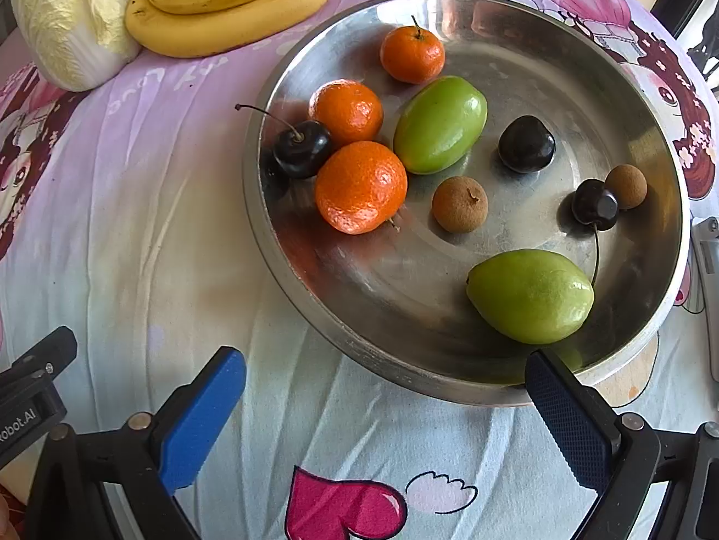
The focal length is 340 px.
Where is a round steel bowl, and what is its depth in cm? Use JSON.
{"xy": [383, 293], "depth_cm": 14.9}
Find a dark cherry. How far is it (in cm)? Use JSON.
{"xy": [527, 146], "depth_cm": 15.3}
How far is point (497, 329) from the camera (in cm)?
13.0
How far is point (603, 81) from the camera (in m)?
0.167
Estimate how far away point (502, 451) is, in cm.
12.4
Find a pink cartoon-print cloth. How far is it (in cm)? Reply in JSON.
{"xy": [94, 213], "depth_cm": 16.3}
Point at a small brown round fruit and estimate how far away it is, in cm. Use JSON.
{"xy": [460, 206], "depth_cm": 14.6}
